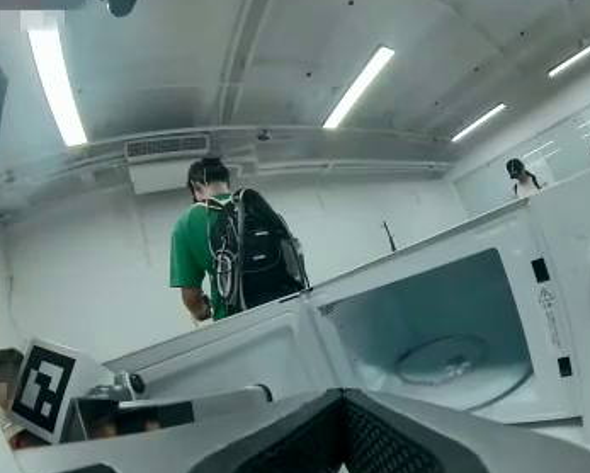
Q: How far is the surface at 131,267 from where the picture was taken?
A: About 2.83 m
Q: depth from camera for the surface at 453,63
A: About 3.15 m
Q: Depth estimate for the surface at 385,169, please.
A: About 4.62 m
